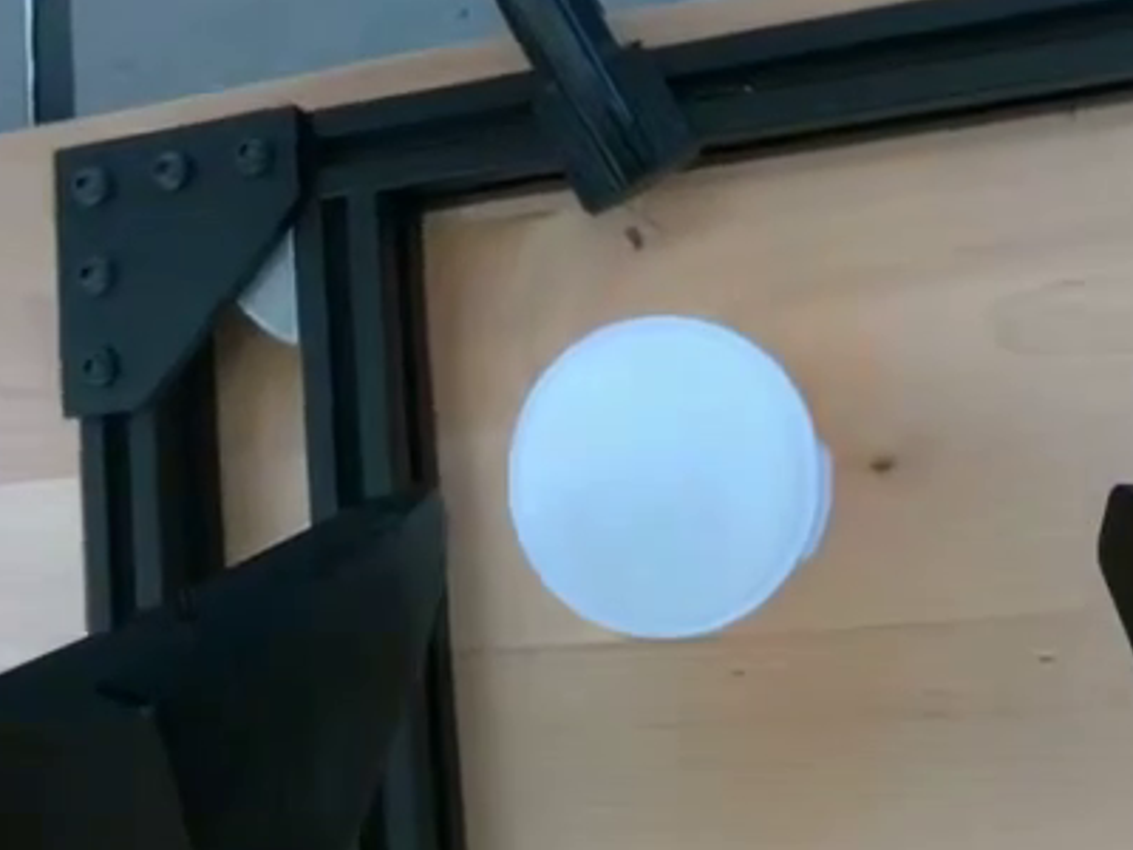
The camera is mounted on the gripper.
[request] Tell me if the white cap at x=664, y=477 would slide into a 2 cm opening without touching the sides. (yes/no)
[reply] no
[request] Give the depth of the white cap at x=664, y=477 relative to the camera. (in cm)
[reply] 12.7
